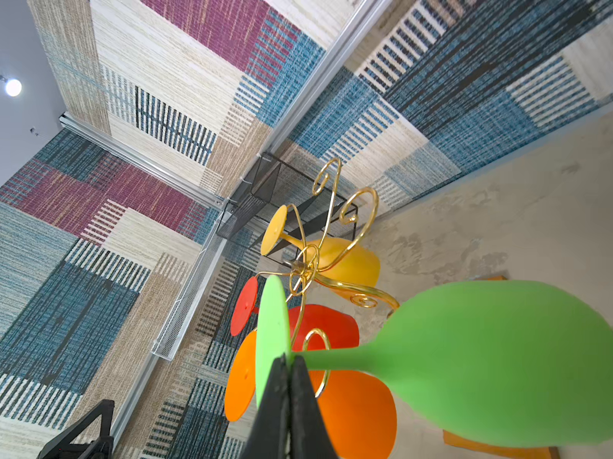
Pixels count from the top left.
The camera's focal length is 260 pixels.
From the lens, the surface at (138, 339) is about 70.7 cm away.
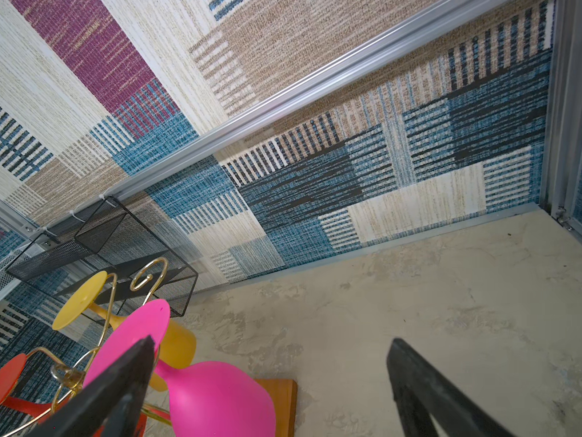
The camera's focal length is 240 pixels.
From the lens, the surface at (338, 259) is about 62.1 cm away.
